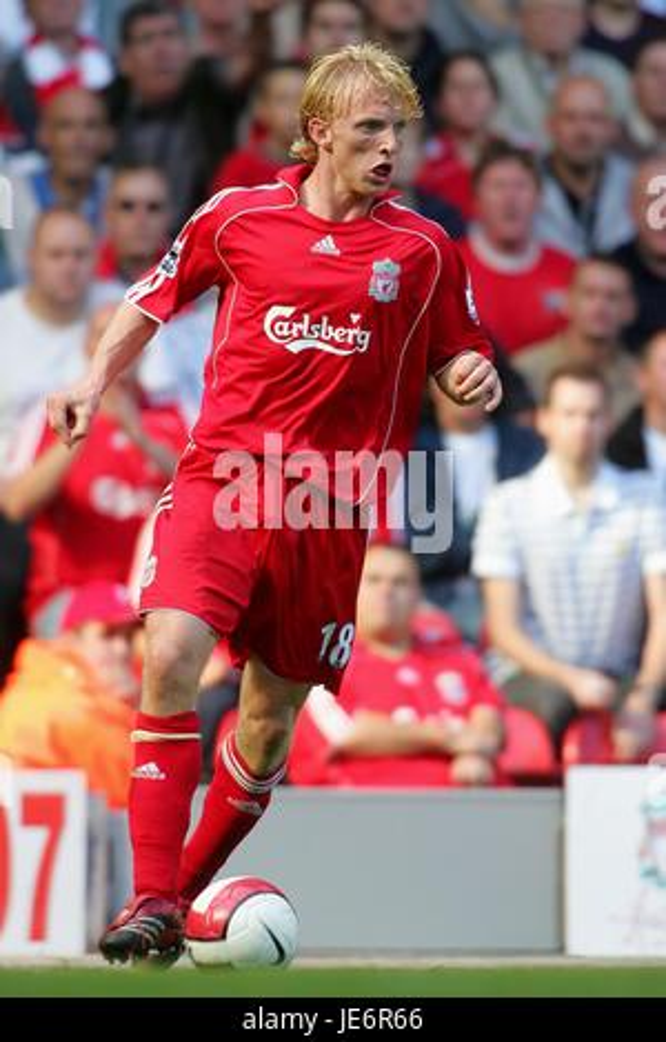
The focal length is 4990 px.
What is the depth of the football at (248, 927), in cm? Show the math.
Endpoints: (185, 921), (298, 921)
True span: about 27.4 cm
Apparent span = 298 - 185 = 113 px
Distance = focal length * true span / apparent span = 4990 * 27.4 / 113 = 1210.0 cm
